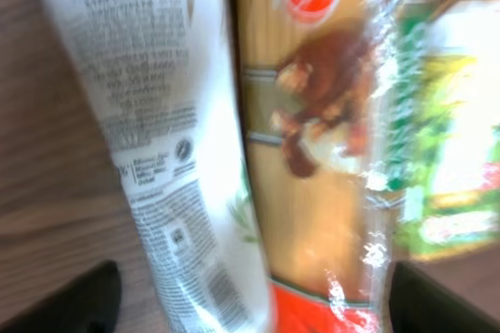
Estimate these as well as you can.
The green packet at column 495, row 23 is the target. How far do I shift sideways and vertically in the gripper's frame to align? 100 mm right, 64 mm up
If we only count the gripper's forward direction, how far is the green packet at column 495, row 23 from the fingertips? 74 mm
